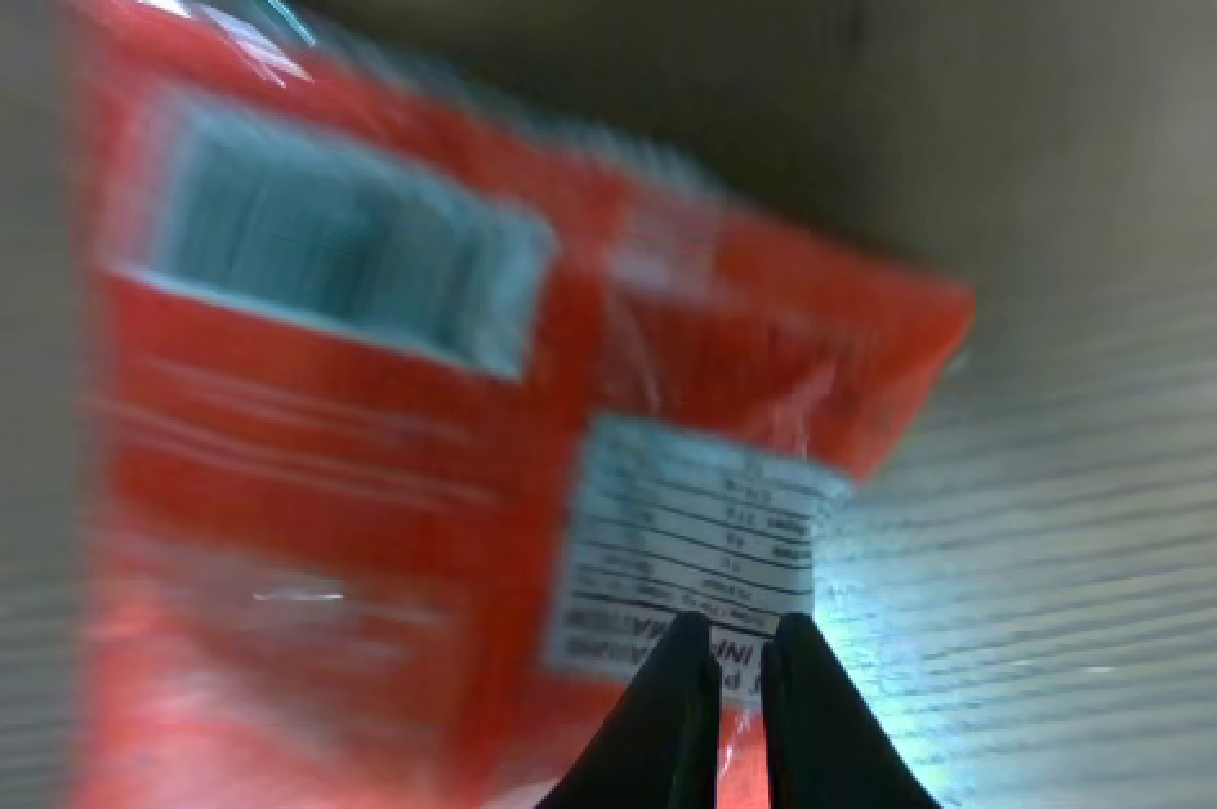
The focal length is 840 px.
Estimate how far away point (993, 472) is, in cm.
13.2
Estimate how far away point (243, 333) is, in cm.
12.2
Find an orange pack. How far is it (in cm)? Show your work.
Position in the image: (506, 392)
Edge pixels: (95, 383), (941, 370)
Apparent size = √((941 − 95)² + (383 − 370)²) = 846 px
True size ≈ 12.5 cm
Distance from the camera = focal length × true size ÷ apparent size = 840 × 12.5 ÷ 846 = 12.4 cm
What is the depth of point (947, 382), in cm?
12.9
